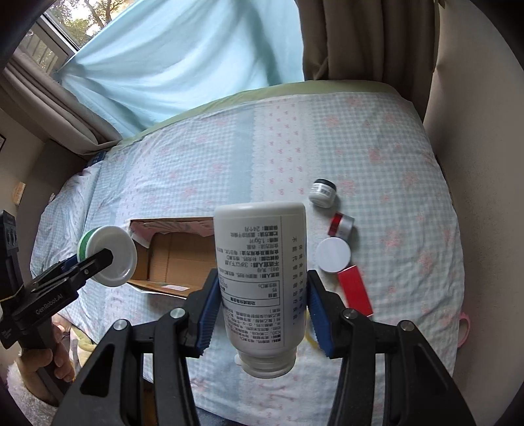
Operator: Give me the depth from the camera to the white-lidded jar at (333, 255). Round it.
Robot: It's roughly 37 centimeters from the lens.
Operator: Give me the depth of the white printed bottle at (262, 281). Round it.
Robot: It's roughly 8 centimeters from the lens.
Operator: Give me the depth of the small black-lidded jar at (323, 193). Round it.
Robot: It's roughly 40 centimeters from the lens.
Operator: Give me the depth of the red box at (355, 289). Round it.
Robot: It's roughly 33 centimeters from the lens.
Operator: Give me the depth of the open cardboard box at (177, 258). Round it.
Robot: It's roughly 52 centimeters from the lens.
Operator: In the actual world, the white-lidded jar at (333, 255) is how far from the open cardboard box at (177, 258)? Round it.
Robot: It comes to 40 centimeters.
